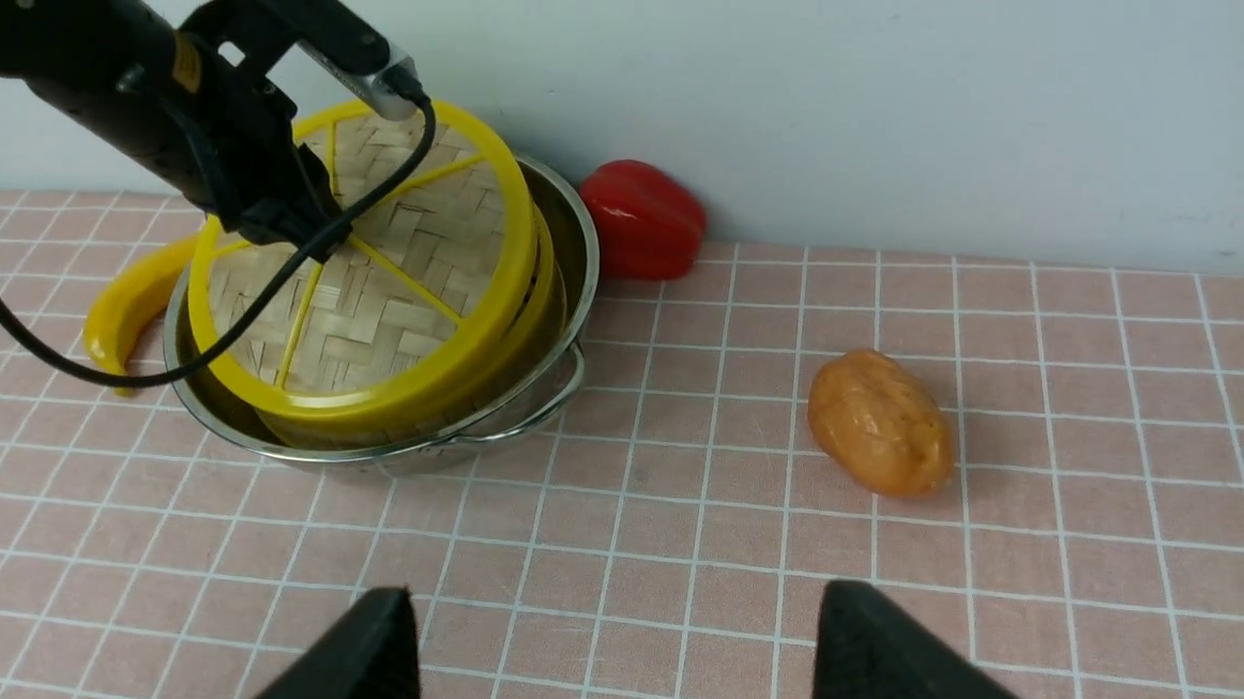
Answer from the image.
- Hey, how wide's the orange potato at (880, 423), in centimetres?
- Something like 6.3 centimetres.
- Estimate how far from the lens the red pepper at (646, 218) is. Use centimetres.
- It's 64.3 centimetres away.
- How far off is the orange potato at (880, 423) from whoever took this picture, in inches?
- Around 20.5 inches.
